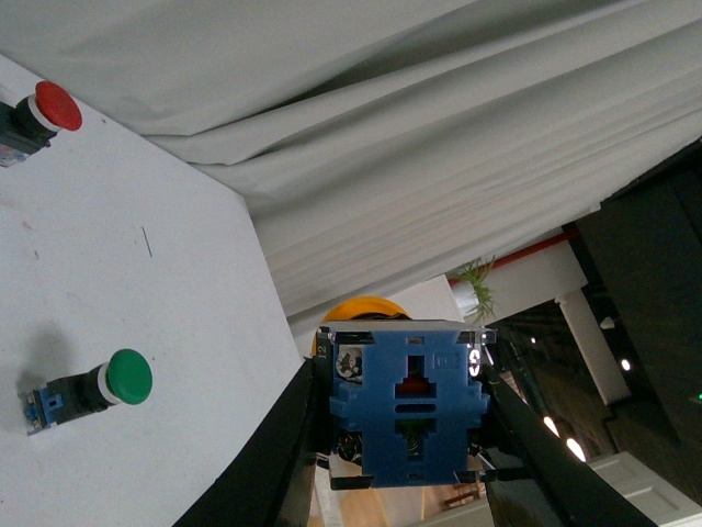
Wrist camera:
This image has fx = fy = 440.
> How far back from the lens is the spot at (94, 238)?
The depth is 42.8 centimeters.
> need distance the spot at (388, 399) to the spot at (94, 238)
I get 43.5 centimeters.
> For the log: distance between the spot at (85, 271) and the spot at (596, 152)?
Around 131.2 centimeters.
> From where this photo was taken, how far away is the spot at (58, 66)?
Somewhere near 42.2 centimeters.
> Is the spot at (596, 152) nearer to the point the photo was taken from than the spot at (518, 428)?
no
